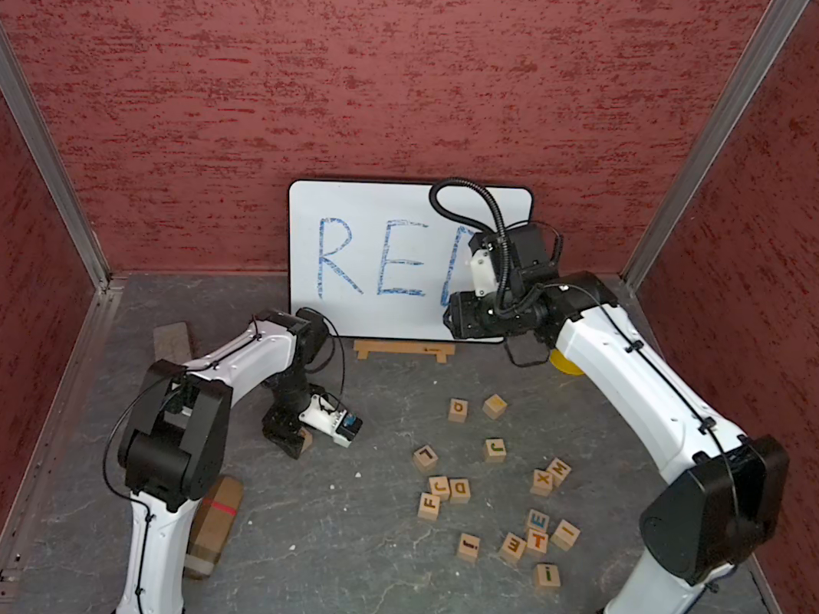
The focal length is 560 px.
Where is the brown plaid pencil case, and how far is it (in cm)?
(208, 536), 84.2 cm
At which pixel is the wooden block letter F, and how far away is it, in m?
(429, 506), 0.880 m
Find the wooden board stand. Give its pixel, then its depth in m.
(364, 347), 1.060 m
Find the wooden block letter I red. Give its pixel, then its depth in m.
(469, 546), 0.840 m
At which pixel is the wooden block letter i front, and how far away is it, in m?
(546, 573), 0.814 m
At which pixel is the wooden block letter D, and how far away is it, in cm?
(459, 490), 89.6 cm
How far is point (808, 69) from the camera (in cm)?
80.9
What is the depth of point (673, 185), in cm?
107.2
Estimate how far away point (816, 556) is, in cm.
79.0
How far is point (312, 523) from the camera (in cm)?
88.7
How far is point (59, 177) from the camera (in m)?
1.04
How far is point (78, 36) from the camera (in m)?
0.88
